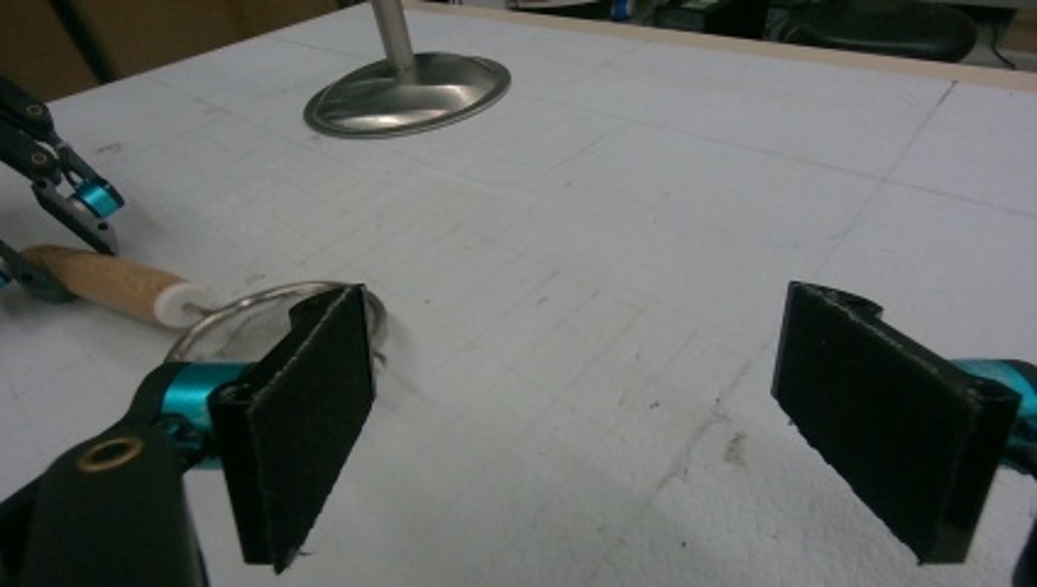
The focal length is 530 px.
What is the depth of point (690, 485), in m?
0.14
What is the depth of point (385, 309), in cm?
20.6
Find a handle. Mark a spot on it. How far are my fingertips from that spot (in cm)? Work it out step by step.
Where the fingertips would meet: pixel (560, 323), depth ≈ 11.2 cm
Handle: pixel (121, 284), depth ≈ 20.9 cm
Forward = object depth - fingertip depth = 20.9 - 11.2 = 9.7 cm
Right of the fingertips ≈ -16.6 cm
Down from the fingertips ≈ -1.0 cm
Total distance = √(forward² + right² + down²) = √(9.7² + (-16.6)² + (-1.0)²) = 19.3 cm
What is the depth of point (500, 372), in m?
0.18
